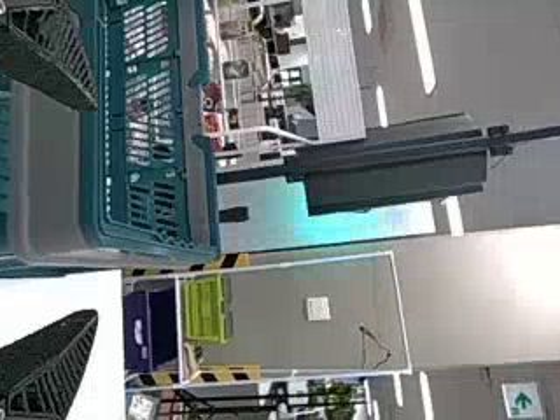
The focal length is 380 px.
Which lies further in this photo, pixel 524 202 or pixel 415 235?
pixel 524 202

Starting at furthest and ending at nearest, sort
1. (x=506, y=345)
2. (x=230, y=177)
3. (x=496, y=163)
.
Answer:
1. (x=496, y=163)
2. (x=506, y=345)
3. (x=230, y=177)

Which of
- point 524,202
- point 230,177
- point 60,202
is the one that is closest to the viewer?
point 60,202

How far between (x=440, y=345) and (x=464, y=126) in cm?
117.0

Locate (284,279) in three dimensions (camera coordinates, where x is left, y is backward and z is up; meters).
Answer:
(-0.019, -2.208, -0.399)

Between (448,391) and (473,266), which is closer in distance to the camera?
(473,266)

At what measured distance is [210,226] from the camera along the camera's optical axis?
0.508 m

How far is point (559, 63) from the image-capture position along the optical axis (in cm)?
244.5

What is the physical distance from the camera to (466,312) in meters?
2.088

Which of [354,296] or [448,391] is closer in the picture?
[354,296]

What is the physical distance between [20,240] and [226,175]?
127.8 centimetres

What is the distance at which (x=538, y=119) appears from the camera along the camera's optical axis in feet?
8.550

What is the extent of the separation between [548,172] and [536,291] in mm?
888

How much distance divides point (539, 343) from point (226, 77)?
79.64 inches

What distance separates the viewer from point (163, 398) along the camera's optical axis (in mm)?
2582

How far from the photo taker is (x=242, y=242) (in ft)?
7.582

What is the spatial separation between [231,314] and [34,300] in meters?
1.740

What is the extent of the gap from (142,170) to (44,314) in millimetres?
251

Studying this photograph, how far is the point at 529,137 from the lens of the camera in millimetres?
1454

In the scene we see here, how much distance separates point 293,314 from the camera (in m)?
2.171

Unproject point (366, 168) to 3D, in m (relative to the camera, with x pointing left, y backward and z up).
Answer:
(-0.339, -1.539, 0.163)

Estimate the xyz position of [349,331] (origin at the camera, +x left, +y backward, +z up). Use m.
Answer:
(-0.374, -2.128, -0.670)

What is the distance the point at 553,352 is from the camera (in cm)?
202.1
